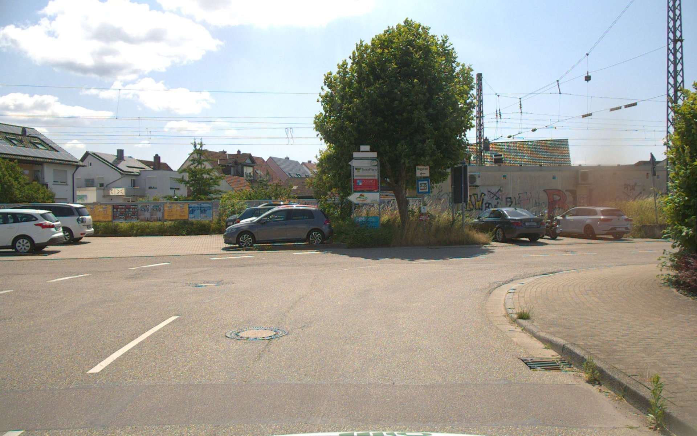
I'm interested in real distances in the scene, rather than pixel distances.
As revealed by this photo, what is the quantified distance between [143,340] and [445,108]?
1795cm

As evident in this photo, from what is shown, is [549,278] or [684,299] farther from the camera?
[549,278]

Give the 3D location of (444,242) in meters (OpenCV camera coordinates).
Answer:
(3.65, 1.07, 23.71)

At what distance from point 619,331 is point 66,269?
1520 centimetres

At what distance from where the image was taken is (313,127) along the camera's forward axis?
26.7 metres

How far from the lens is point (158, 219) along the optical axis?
31002mm

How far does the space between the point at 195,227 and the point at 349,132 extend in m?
11.7

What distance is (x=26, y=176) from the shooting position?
56865 mm

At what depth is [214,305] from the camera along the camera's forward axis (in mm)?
9885

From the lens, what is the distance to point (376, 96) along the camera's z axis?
2318 cm

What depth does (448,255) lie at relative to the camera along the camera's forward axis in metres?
20.0

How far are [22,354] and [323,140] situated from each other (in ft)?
62.6

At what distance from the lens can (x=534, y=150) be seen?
73.4 meters

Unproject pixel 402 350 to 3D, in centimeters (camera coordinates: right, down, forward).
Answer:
(54, 146, 659)

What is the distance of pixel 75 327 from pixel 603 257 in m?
16.6

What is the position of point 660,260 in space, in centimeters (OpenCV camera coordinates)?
(583, 84, 1115)

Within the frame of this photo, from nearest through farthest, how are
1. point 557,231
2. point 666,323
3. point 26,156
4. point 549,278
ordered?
point 666,323, point 549,278, point 557,231, point 26,156

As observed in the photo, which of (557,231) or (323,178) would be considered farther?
(323,178)

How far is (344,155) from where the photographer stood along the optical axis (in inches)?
1021

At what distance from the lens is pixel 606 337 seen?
6649 mm

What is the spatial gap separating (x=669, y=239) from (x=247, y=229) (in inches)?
580

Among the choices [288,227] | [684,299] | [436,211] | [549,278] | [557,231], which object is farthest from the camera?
[436,211]

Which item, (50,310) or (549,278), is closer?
(50,310)
